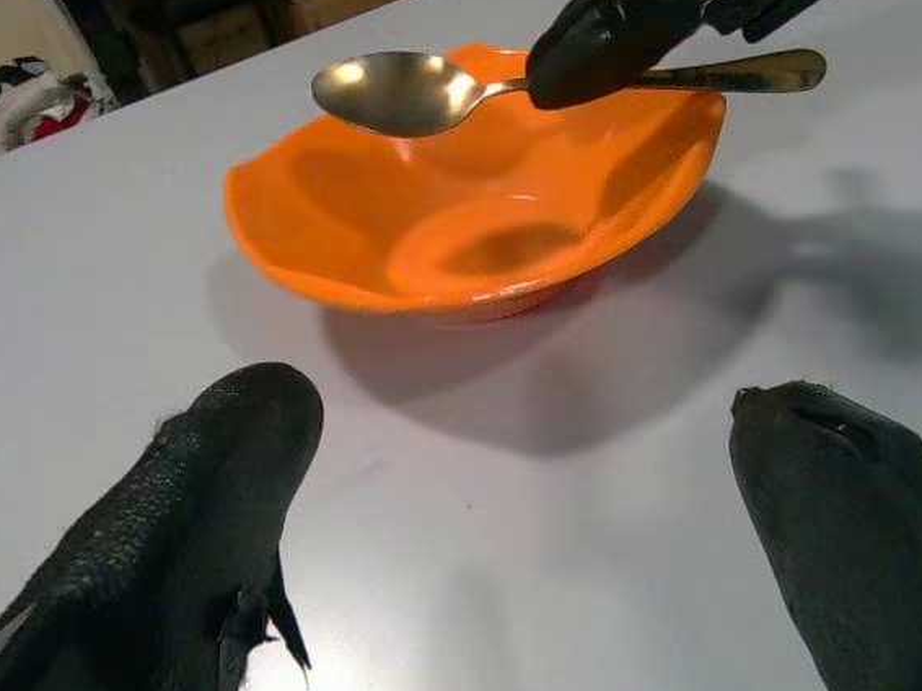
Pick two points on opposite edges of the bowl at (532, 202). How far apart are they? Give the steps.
True size ≈ 16.5 cm
Edges: (234, 237), (697, 184)
Size in pixels = √((697 - 234)² + (237 - 184)²) = 466 px
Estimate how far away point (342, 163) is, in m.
0.314
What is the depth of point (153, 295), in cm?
33.9
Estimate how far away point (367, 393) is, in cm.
25.8
